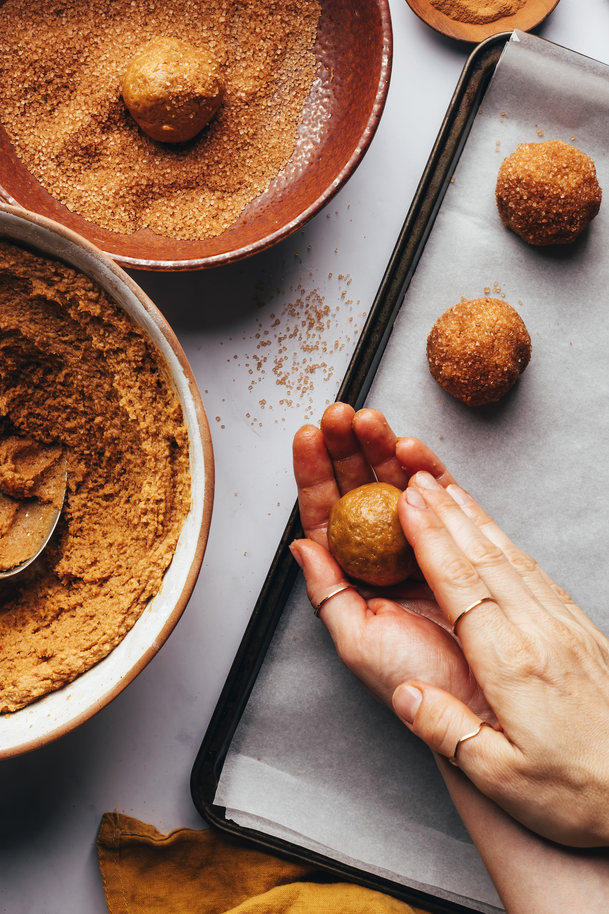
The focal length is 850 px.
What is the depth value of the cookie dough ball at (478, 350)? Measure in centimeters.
32.4 cm
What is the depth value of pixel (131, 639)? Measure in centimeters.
29.1 cm
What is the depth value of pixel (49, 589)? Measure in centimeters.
32.3 cm
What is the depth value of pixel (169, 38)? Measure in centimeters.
33.3 cm
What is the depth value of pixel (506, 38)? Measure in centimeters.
34.7 cm
